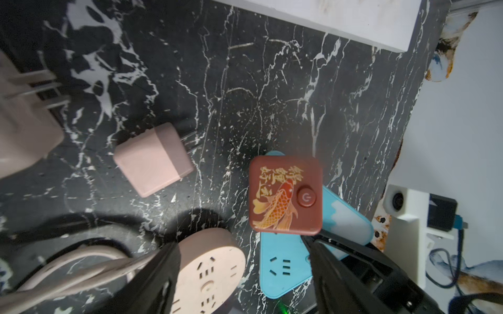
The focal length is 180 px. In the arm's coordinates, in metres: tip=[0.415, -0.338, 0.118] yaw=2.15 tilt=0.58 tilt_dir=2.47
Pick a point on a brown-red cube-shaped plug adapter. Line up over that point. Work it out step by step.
Brown-red cube-shaped plug adapter: pixel (285, 195)
Where the gripper would land: (193, 180)
Offset right in the picture ~ 0.045 m
Offset up in the picture ~ 0.011 m (measured parallel to the ground, though from here the point appears below the landing spot)
Picture right, in the arm's axes = (cos(yaw), sin(yaw)) = (cos(2.15), sin(2.15)) = (-0.547, 0.837)
Picture up, in the arm's axes = (-sin(yaw), cos(yaw)) = (-0.837, -0.547)
Move = offset right * picture right + offset up * picture up = 0.045 * (-0.547, 0.837) + 0.011 * (-0.837, -0.547) = (-0.034, 0.032) m
New position = tip + move = (0.415, -0.338) + (-0.034, 0.032) = (0.381, -0.306) m
Length of the move = sqrt((-0.034)**2 + 0.032**2) = 0.047 m
Lined up before moving (within 0.02 m)? 0.047 >= 0.02, so no
